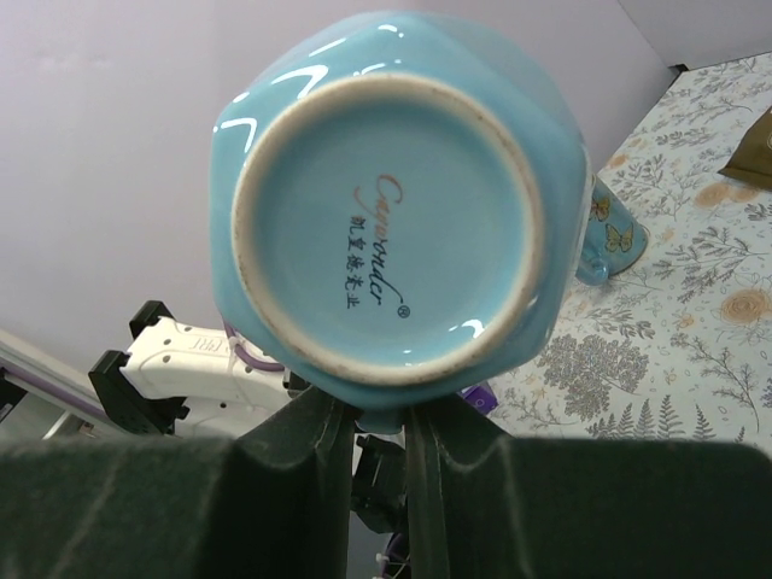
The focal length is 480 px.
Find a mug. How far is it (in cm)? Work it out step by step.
Pixel: (401, 181)
Opposite edges: (210, 211), (588, 211)
Size in pixels = 588 − 210 = 378 px
Real size ≈ 5.6 cm
Depth = focal length × real size / size in pixels = 480 × 5.6 / 378 = 7.1 cm
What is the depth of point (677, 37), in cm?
75.5
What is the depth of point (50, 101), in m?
0.65
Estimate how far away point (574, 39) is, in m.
0.78
